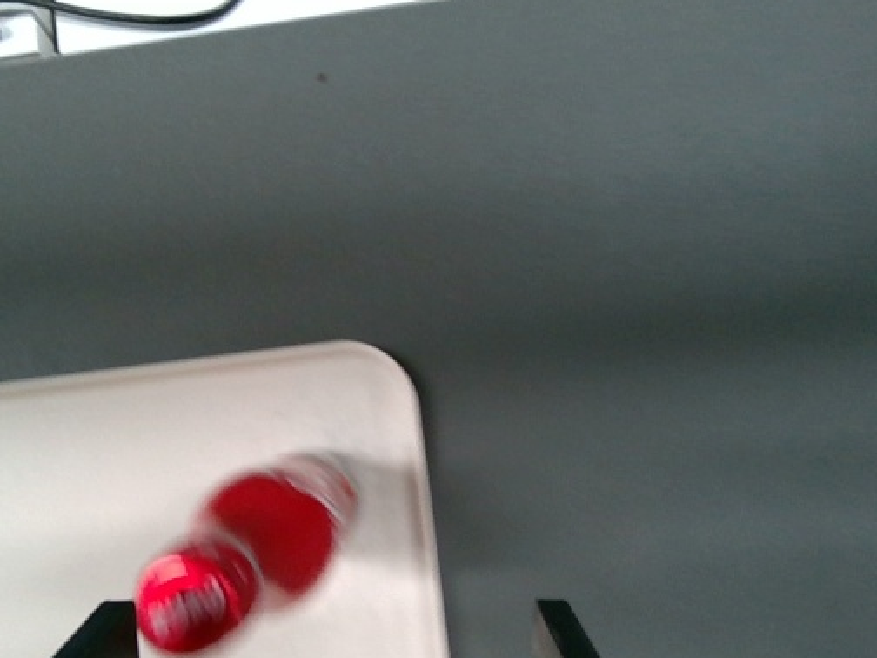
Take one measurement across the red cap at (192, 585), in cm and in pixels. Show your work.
Real size ~ 2.7 cm
Opposite edges: (179, 551), (213, 640)
Size in the image = sqrt((213 - 179)**2 + (640 - 551)**2) = 95 px
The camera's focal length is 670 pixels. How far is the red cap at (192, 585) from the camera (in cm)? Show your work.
Distance from the camera = focal length * real size / size in the image = 670 * 2.7 / 95 = 19.0 cm
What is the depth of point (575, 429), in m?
0.34
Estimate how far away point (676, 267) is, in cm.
34.5
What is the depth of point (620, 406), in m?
0.34
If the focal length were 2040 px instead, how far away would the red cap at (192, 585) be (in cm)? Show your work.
Distance from the camera = focal length * real size / size in the image = 2040 * 2.7 / 95 = 58.0 cm
